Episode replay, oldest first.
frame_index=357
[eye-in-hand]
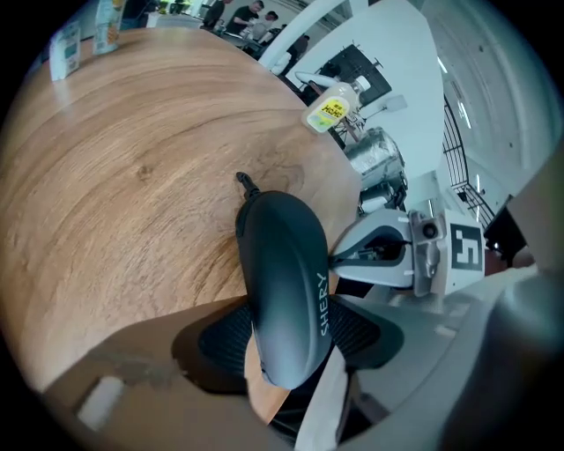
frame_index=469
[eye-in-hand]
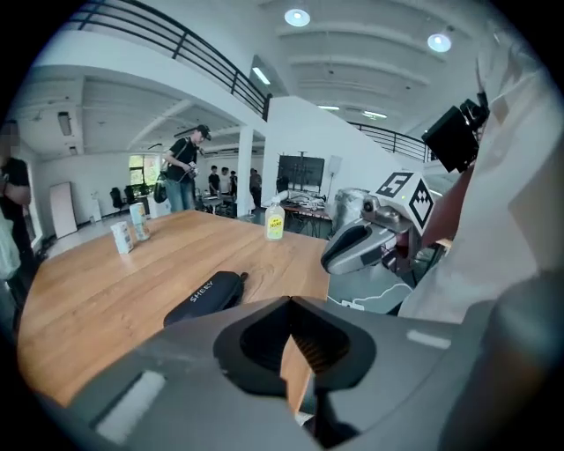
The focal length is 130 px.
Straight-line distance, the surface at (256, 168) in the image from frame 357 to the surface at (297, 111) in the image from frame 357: twenty-six centimetres.
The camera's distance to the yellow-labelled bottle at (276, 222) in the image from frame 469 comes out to forty-nine centimetres.
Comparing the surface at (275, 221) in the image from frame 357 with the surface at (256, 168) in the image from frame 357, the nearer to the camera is the surface at (275, 221) in the image from frame 357.
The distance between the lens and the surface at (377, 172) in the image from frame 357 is one hundred sixty-six centimetres.
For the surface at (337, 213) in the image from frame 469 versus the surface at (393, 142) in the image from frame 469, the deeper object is the surface at (393, 142) in the image from frame 469.
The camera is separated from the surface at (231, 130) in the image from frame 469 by three hundred eight centimetres.
